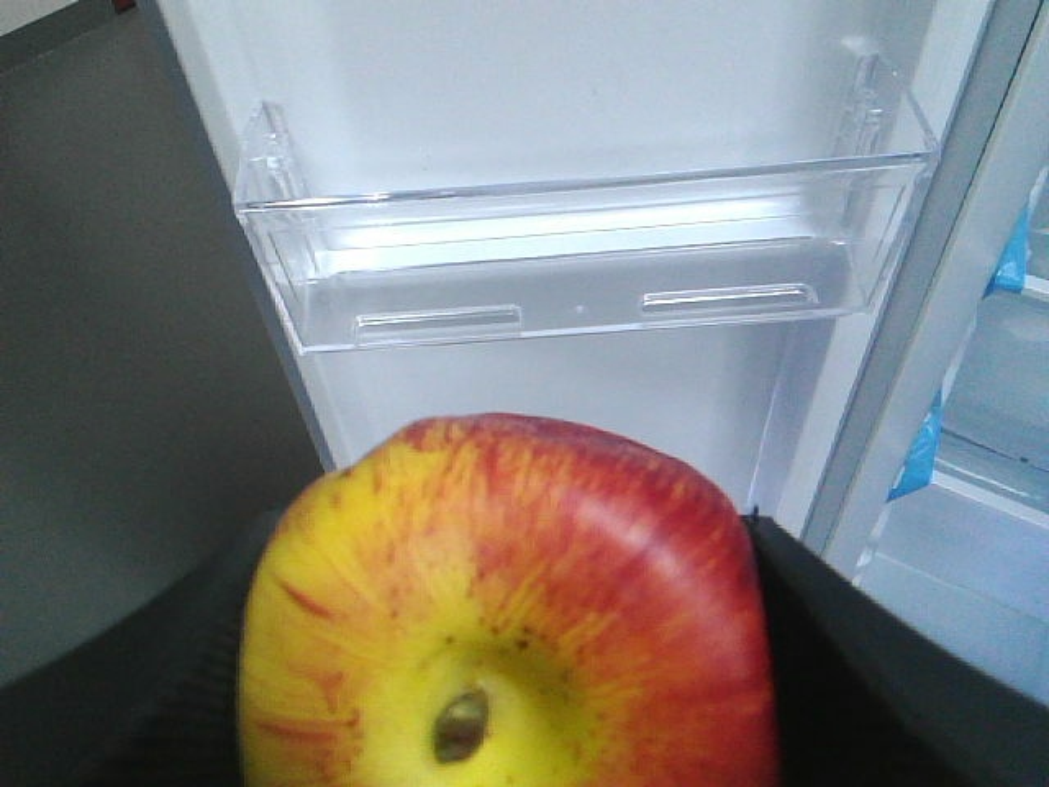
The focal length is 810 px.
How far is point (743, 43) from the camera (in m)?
0.370
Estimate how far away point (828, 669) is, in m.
0.081
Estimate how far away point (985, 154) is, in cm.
38.7
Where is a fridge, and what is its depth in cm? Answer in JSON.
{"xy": [705, 230], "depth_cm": 41.7}
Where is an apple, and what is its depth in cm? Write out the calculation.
Pixel: (515, 599)
Edges: (248, 600), (759, 600)
Size in the image = 759 - 248 = 511 px
Actual size ≈ 5.9 cm
Distance = focal length * actual size / size in the image = 810 * 5.9 / 511 = 9.4 cm
